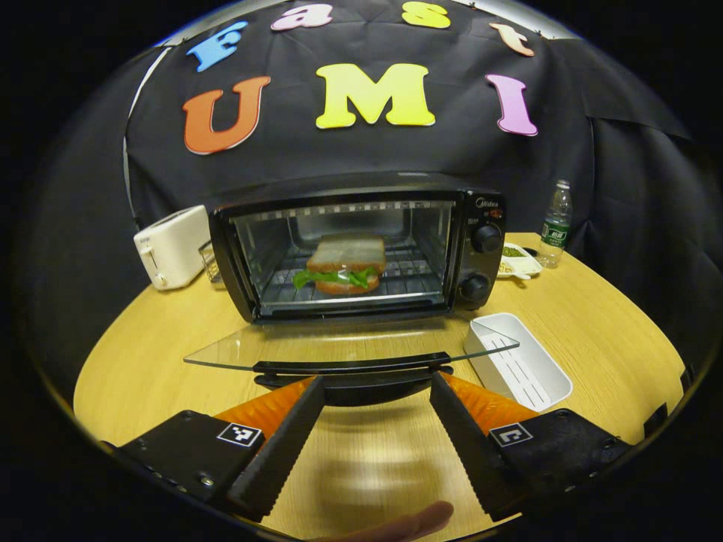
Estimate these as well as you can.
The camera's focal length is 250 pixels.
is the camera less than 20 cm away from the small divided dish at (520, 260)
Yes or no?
no

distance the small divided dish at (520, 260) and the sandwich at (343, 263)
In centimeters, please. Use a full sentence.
The real-world distance between the small divided dish at (520, 260) and the sandwich at (343, 263) is approximately 34.0 cm.

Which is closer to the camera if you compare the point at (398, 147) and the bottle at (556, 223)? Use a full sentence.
Of the point at (398, 147) and the bottle at (556, 223), nearest the camera position is the bottle at (556, 223).

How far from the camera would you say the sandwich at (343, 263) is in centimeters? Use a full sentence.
Looking through the camera, the sandwich at (343, 263) is about 28.9 cm away.

